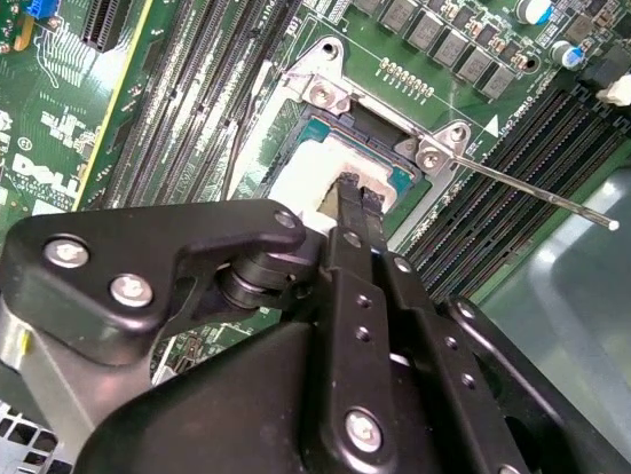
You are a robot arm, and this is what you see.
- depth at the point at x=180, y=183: 0.177 metres
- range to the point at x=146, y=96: 0.158 metres
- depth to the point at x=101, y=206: 0.180 metres
